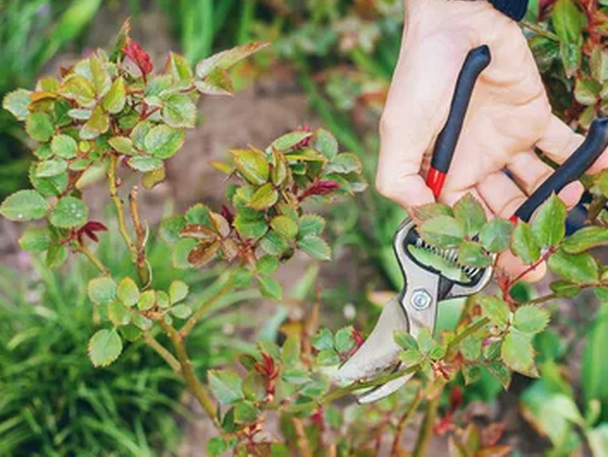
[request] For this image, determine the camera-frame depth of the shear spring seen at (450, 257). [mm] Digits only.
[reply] 814
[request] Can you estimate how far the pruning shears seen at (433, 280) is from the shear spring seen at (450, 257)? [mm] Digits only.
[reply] 20
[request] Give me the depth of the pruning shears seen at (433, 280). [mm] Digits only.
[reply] 826
